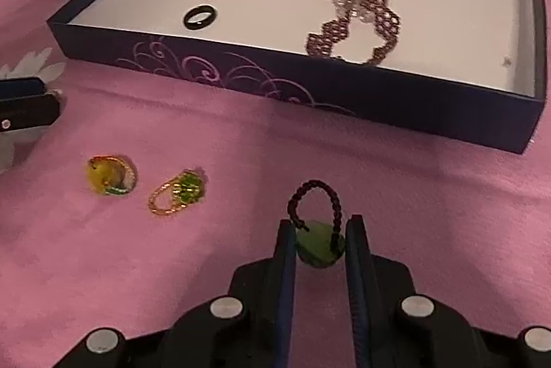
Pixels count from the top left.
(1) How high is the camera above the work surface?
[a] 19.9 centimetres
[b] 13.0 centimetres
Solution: [b]
